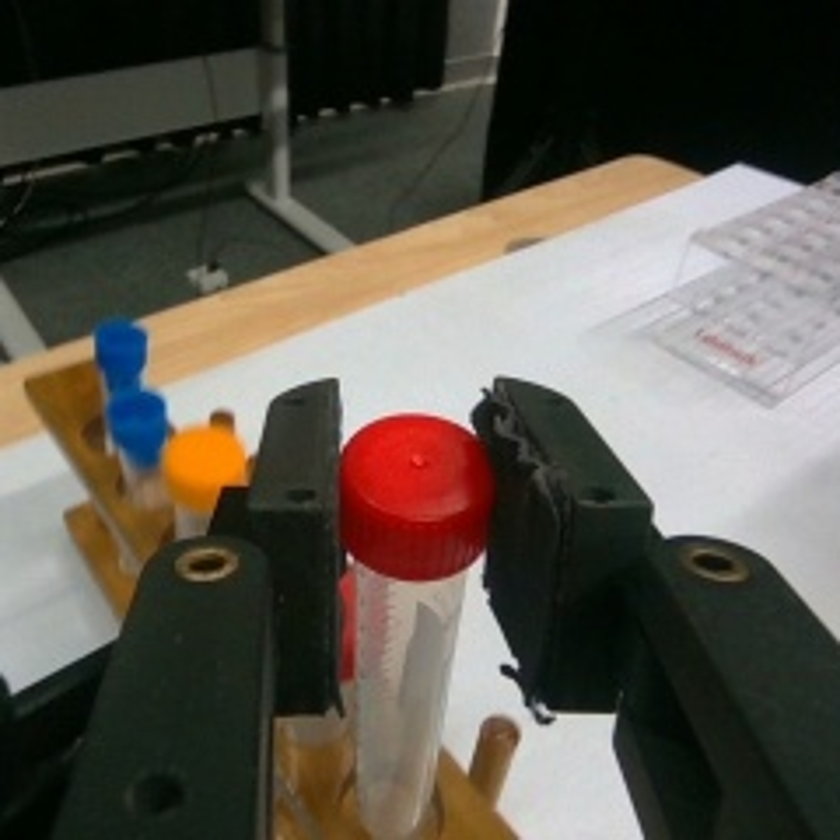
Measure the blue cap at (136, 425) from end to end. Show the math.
Physical size ≈ 2.1 cm
Edges: (136, 390), (136, 463)
Size in the image = 463 - 390 = 73 px
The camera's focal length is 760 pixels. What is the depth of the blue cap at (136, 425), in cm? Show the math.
Distance = focal length × physical size / size in the image = 760 × 2.1 / 73 = 21.9 cm
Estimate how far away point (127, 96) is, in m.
1.659
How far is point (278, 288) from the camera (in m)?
0.535
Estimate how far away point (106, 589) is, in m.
0.295
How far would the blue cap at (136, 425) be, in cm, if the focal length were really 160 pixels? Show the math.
Distance = focal length × physical size / size in the image = 160 × 2.1 / 73 = 4.6 cm
